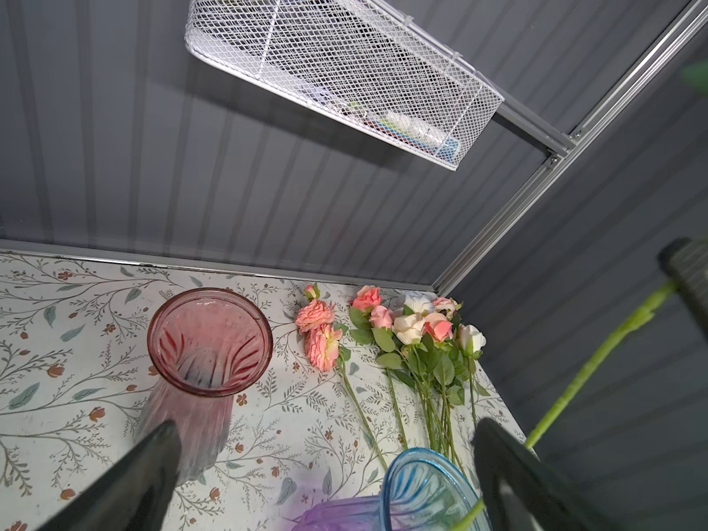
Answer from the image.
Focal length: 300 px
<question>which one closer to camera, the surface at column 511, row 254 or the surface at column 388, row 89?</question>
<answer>It's the surface at column 388, row 89.</answer>
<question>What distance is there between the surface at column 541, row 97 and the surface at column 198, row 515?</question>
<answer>Straight line: 830 millimetres.</answer>
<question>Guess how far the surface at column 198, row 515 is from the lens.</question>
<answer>Maybe 318 millimetres.</answer>
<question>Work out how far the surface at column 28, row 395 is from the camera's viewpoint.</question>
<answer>305 millimetres, roughly.</answer>
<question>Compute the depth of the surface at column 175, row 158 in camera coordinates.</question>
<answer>The surface at column 175, row 158 sits about 435 millimetres away.</answer>
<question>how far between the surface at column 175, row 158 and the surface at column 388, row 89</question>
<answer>About 329 millimetres apart.</answer>
